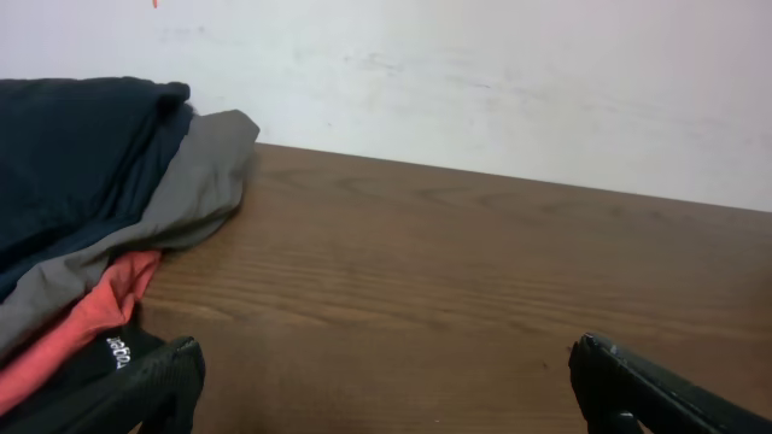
1. Which sideways direction, as seen in the image, moves the gripper away from the fabric at (103, 309)?
Right.
2. Are the gripper's fingertips right or left of the cloth at (92, 132) from this viewpoint?
Right.
3. To reach the cloth at (92, 132), which vertical direction in the picture must the fabric at (103, 309) travel?
Up.
4. After the gripper moves 6cm in its pointing direction, are the fingertips beyond the point level with the fabric at (103, 309)?
No.
5. Determine whether a 50cm forward translation of the gripper leaves the fingertips short of the point level with the cloth at (92, 132).
No.
